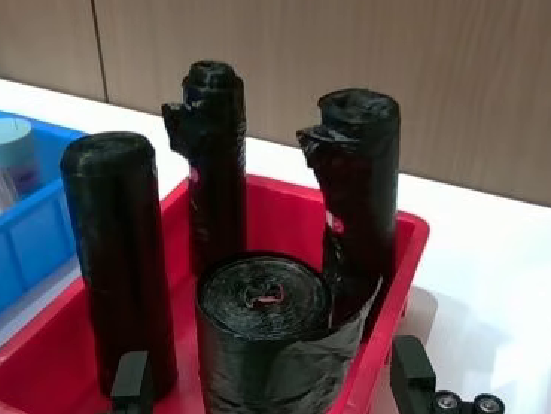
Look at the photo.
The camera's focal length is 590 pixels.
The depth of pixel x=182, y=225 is 421 mm.
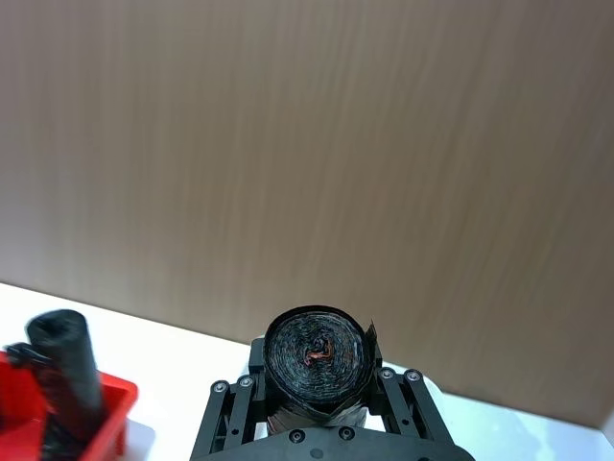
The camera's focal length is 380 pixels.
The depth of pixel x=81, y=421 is 306 mm.
